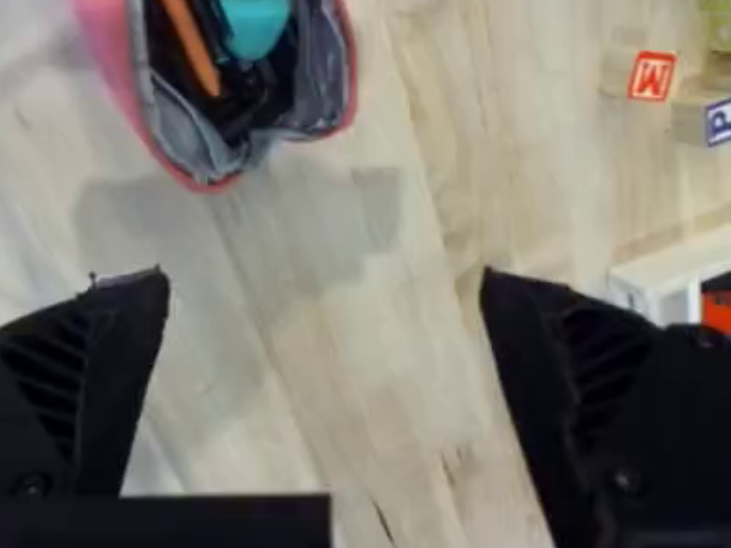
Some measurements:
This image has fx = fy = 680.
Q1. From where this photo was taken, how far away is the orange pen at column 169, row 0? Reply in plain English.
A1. From the viewpoint of this photo, the orange pen at column 169, row 0 is 12.6 inches away.

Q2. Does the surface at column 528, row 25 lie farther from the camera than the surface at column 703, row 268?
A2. No.

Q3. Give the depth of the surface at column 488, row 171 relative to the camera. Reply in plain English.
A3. Relative to the camera, the surface at column 488, row 171 sits at a depth of 17.9 inches.

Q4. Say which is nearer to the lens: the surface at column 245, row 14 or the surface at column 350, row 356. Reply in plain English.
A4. Out of the surface at column 245, row 14 and the surface at column 350, row 356, closest to the camera is the surface at column 245, row 14.

